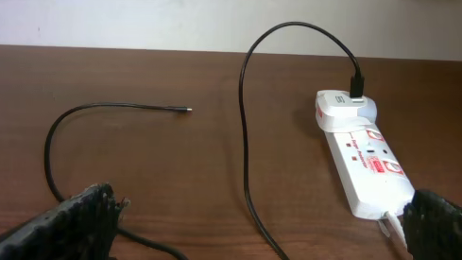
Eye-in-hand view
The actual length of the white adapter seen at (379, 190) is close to 156 mm.
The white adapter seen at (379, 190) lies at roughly 302 mm from the camera.
